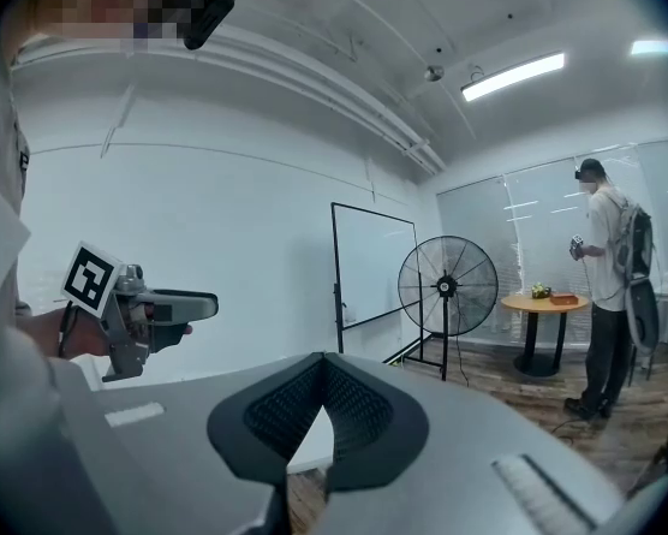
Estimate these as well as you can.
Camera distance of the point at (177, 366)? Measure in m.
0.78 metres
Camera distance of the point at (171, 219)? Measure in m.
0.85 metres
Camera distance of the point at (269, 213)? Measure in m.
1.25 metres
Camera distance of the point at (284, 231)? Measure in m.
1.30 metres
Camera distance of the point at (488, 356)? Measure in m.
1.74 metres
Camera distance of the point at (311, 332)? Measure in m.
1.35 metres
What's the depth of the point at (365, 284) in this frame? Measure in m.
1.35 metres
